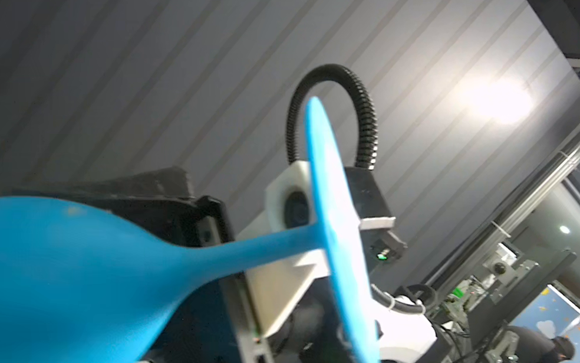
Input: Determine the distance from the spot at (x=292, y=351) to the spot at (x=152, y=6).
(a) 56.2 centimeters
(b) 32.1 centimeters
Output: a
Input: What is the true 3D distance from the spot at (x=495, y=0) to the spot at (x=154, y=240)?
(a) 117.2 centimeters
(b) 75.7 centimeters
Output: b
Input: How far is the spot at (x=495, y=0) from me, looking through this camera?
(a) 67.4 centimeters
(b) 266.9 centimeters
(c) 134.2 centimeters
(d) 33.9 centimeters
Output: a
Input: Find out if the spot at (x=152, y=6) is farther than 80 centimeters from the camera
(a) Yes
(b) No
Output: b
